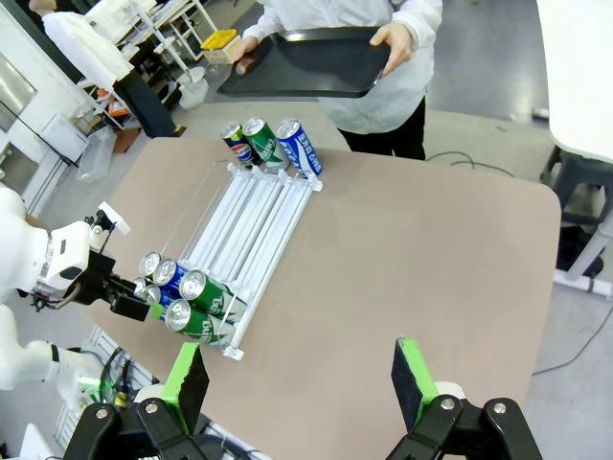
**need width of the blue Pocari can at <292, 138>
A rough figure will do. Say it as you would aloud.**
Five centimetres

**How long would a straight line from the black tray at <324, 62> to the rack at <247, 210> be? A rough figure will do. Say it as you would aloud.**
Thirty-four centimetres

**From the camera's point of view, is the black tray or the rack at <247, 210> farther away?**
The rack

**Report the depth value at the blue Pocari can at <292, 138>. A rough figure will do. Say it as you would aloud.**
Sixty-three centimetres

